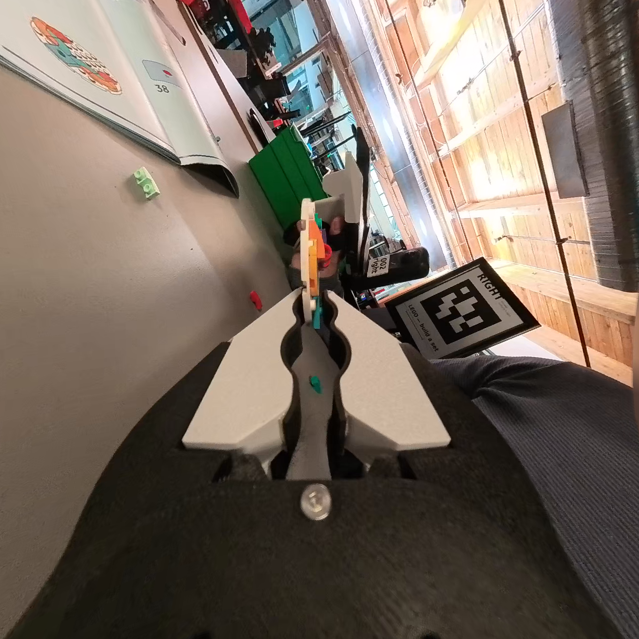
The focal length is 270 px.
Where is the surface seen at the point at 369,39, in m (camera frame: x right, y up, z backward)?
(0.872, 4.846, -4.639)

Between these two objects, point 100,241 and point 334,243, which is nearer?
point 100,241

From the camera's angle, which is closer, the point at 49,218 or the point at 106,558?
the point at 106,558

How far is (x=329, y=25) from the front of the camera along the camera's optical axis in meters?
4.98

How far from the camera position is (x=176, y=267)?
16.2cm

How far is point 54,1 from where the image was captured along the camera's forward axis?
6.18 inches

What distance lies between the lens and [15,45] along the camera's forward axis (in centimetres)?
12.2

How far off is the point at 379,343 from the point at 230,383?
0.05m

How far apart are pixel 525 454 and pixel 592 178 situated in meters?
2.76

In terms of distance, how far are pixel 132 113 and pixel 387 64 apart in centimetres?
633.7

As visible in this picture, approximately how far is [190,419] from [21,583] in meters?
0.05

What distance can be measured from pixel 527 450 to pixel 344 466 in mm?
180

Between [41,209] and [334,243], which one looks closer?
[41,209]

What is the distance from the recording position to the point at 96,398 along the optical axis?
9.1cm

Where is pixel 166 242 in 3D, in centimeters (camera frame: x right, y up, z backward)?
(-9.3, 4.7, -16.4)

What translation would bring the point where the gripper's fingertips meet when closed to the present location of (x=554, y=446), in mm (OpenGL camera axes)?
(225, -137, -105)

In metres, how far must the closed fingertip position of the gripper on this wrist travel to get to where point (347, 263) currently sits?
0.19

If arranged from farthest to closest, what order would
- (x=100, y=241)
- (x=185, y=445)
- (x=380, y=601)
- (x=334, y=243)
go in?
(x=334, y=243) > (x=100, y=241) > (x=185, y=445) > (x=380, y=601)

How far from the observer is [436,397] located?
7.5 centimetres

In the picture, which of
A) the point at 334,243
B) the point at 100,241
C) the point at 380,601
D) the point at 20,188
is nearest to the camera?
the point at 380,601

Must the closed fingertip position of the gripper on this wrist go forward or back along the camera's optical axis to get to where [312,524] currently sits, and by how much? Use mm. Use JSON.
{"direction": "back", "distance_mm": 105}

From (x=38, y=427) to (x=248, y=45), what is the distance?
462.9 cm

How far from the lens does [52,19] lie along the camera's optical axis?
150 millimetres

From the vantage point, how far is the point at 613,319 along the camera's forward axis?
10.618 ft

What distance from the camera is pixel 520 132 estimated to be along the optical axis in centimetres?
354.7

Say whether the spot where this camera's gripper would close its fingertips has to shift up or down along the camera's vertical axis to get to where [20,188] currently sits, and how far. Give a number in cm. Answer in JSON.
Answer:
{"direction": "up", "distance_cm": 3.3}

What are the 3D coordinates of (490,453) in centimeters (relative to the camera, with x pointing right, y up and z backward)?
(4.0, -3.1, -6.2)
